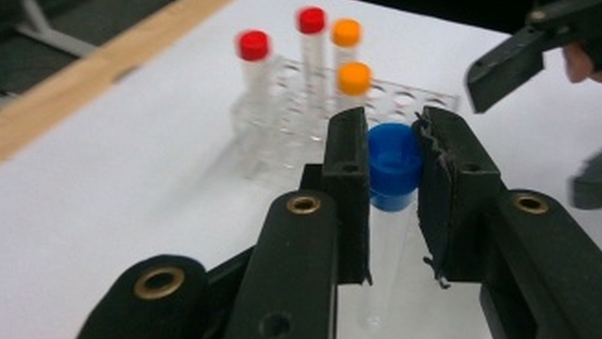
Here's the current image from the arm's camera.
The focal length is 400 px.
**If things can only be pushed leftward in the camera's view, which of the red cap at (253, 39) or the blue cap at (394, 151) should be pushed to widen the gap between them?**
the red cap

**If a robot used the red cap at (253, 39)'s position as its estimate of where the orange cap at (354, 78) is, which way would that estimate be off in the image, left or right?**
left

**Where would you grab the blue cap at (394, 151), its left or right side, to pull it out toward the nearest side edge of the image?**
right

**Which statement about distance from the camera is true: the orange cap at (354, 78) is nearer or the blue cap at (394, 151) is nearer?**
the blue cap is nearer

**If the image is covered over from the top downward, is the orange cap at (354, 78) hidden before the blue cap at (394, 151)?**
yes

